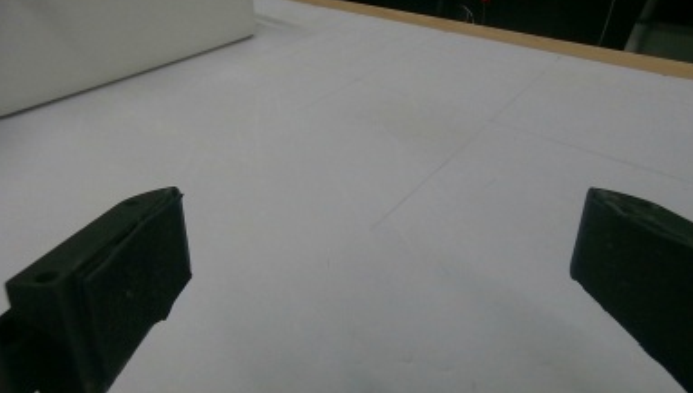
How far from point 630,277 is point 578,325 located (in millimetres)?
93

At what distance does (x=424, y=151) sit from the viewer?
0.817 feet

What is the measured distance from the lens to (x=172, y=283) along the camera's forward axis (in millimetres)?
83

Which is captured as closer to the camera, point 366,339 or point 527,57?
point 366,339

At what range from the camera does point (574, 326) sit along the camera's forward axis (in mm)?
154

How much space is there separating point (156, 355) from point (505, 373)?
0.13 metres

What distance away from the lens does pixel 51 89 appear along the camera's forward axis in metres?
0.31

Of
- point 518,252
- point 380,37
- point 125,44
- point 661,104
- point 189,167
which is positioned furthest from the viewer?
point 380,37

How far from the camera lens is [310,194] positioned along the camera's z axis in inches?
8.66

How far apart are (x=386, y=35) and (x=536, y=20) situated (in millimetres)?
1381

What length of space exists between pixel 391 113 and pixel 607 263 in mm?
220

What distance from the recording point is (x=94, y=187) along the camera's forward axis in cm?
23.3

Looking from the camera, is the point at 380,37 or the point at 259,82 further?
the point at 380,37

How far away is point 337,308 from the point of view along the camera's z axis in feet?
0.54

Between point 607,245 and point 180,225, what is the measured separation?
90mm

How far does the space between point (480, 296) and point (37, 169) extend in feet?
0.90

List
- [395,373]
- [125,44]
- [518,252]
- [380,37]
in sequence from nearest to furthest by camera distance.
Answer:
[395,373]
[518,252]
[125,44]
[380,37]

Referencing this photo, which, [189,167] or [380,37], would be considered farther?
[380,37]

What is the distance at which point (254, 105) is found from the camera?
303mm

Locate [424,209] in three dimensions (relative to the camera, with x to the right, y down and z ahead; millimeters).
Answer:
(41, 7, 208)

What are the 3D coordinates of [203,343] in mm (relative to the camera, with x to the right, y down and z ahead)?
(-56, 57, 154)

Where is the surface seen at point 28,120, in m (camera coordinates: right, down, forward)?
(-0.245, -0.059, 0.298)

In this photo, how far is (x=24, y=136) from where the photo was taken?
280 mm
